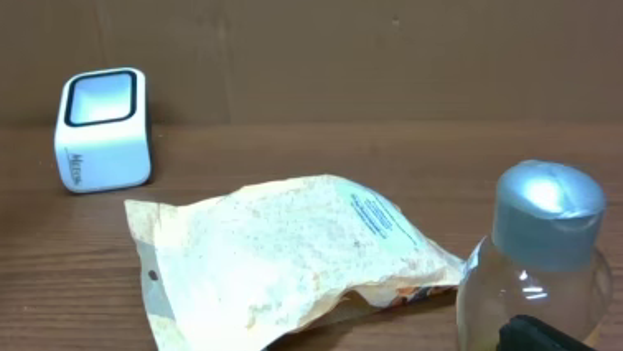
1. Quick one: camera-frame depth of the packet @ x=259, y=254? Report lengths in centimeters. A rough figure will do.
34 centimeters
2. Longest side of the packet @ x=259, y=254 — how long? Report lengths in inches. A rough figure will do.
8 inches
